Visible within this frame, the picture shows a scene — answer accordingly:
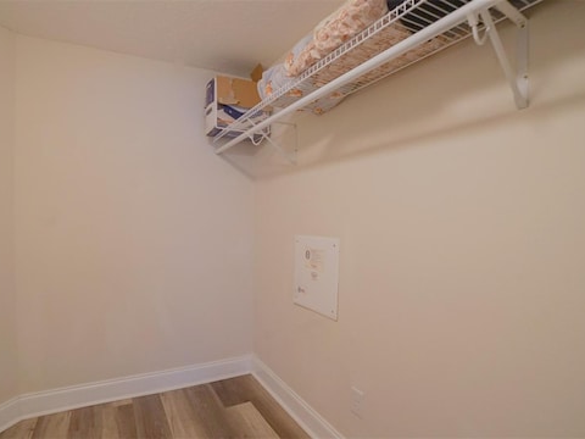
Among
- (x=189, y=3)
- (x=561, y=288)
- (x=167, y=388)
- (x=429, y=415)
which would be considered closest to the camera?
(x=561, y=288)

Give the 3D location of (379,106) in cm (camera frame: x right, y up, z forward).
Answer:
(37, 49, 148)

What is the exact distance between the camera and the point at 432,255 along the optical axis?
4.16 ft

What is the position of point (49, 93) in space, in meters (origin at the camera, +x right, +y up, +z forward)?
(-1.47, 0.76, 1.88)

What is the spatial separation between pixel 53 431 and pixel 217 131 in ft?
6.59

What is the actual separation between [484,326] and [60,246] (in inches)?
86.1

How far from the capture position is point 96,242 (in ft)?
6.60

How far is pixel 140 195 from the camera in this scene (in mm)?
2138

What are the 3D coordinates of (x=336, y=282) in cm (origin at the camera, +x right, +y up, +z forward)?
(22, -32, 170)

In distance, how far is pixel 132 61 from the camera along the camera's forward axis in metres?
2.11

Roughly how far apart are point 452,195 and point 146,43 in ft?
6.31

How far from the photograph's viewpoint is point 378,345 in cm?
148

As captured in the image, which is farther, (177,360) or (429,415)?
(177,360)

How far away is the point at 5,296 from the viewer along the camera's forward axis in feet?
5.72

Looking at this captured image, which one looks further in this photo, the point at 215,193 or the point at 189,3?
the point at 215,193

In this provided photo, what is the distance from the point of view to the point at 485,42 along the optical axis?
43.3 inches

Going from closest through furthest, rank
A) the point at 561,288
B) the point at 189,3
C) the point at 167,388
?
the point at 561,288
the point at 189,3
the point at 167,388

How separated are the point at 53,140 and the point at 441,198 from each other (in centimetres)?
213

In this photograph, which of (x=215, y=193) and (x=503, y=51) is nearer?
(x=503, y=51)

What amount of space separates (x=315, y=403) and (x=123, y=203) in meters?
1.68

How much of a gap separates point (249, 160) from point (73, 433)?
200 centimetres

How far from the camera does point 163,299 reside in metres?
2.22

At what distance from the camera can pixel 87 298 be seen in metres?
1.99
